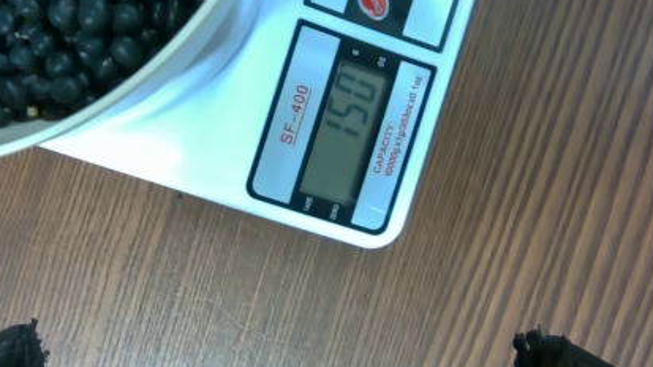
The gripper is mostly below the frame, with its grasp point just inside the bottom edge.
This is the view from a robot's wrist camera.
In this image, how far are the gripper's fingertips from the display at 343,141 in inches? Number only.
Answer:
4.3
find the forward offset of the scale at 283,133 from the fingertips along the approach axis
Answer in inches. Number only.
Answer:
4.1
